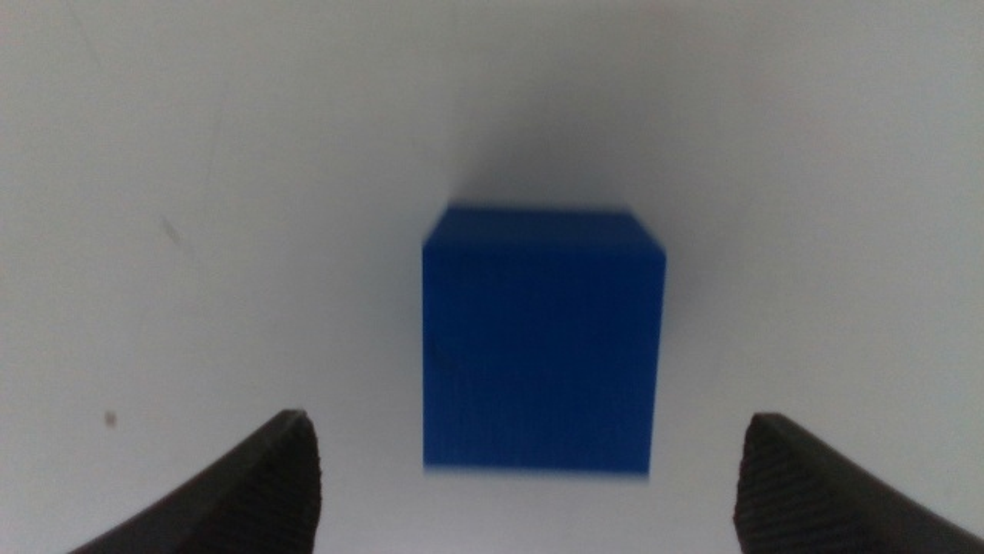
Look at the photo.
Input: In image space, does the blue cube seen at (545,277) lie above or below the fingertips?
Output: Above
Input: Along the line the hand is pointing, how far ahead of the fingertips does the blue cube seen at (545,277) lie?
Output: Roughly 1.2 inches
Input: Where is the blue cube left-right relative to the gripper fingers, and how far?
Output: Right 0.2 inches
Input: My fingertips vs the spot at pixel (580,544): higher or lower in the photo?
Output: Higher
